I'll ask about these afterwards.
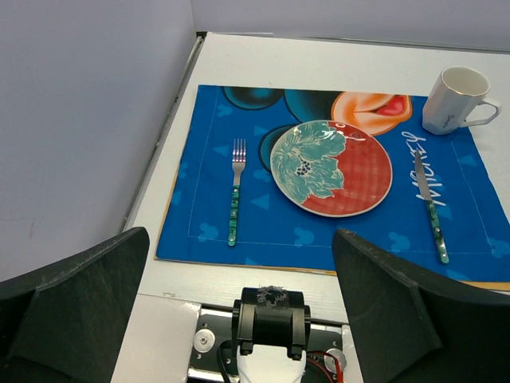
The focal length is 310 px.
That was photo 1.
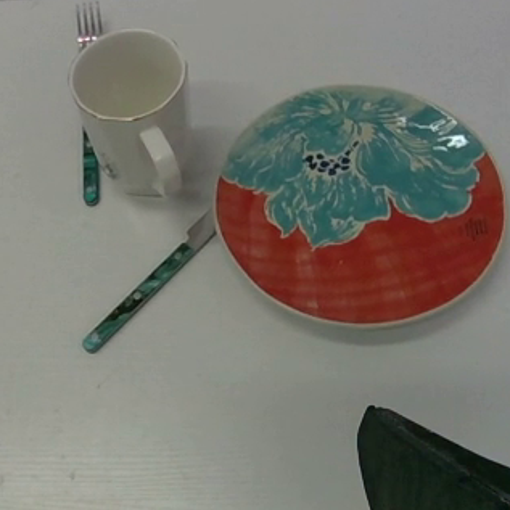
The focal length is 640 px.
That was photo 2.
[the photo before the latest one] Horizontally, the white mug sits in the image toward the right.
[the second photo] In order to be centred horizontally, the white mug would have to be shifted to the right.
